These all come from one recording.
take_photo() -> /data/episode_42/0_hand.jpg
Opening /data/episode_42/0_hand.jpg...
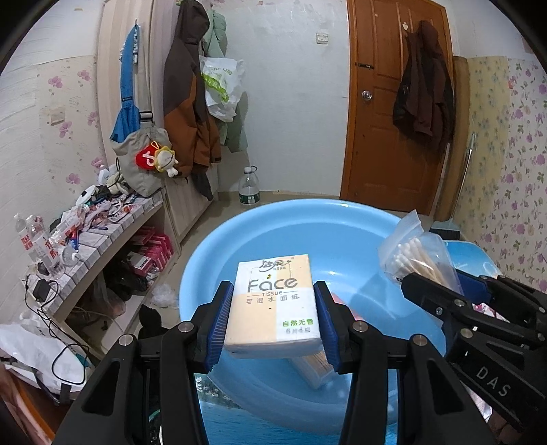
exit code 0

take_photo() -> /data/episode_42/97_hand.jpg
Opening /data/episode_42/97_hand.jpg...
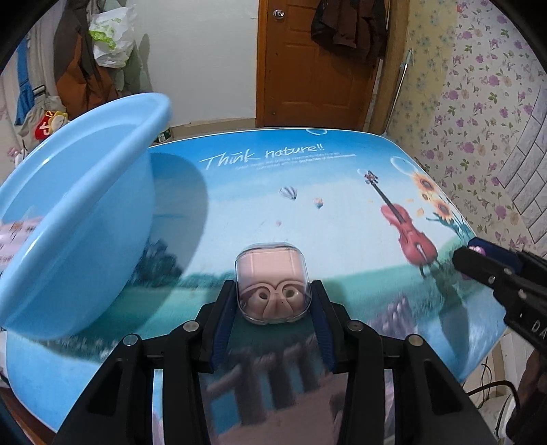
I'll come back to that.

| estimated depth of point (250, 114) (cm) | 131.3 |
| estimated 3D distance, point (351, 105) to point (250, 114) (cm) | 76.6 |
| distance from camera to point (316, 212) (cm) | 17.2 |
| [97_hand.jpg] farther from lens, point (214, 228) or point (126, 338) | point (214, 228) |
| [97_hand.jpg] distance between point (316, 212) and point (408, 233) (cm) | 9.0 |
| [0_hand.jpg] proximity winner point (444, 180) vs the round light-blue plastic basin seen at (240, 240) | round light-blue plastic basin seen at (240, 240) |
